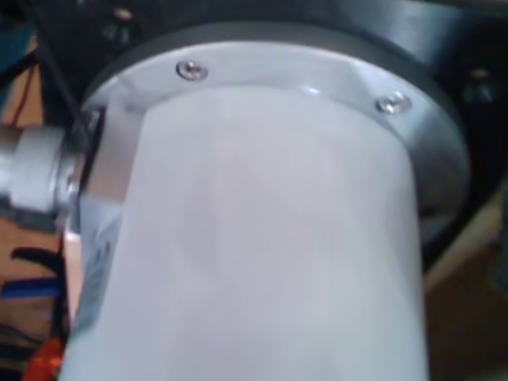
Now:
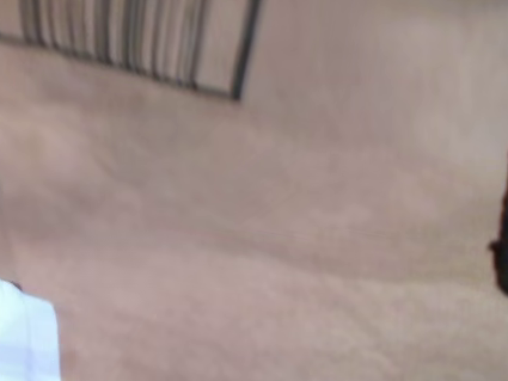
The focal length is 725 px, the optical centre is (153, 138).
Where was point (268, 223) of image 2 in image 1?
out of view
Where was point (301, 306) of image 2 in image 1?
out of view
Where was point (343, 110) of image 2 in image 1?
out of view
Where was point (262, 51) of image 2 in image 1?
out of view
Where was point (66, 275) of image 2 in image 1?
out of view
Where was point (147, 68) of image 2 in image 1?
out of view
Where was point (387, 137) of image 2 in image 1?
out of view
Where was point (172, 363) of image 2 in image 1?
out of view
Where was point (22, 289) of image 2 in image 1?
out of view
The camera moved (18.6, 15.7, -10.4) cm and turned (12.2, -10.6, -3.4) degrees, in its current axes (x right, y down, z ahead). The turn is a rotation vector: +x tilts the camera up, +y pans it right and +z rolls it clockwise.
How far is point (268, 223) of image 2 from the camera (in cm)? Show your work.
In image 1: out of view, so can't triangulate
Depth ≈ 26.4 cm
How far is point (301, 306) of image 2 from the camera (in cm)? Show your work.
In image 1: out of view, so can't triangulate
Depth ≈ 28.9 cm
